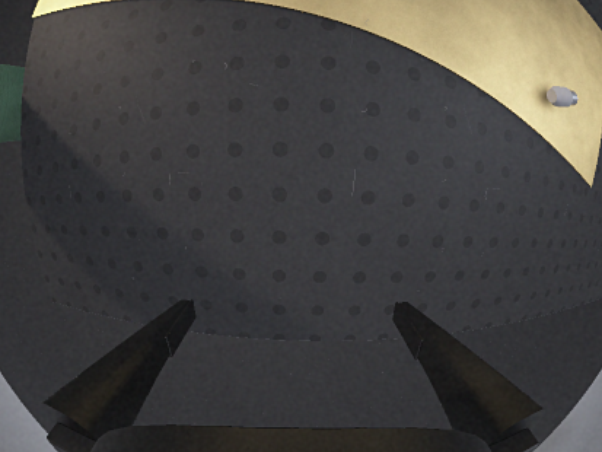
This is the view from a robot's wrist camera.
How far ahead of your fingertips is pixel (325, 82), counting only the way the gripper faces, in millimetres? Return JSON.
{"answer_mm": 69}

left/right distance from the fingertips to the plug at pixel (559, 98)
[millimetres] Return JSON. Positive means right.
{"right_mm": 200}

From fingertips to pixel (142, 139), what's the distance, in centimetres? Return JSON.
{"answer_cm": 14.5}

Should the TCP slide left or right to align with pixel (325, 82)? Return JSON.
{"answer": "right"}

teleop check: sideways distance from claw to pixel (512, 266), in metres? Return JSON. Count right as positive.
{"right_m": 0.182}

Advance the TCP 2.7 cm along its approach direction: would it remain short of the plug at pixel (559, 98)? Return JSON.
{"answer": true}

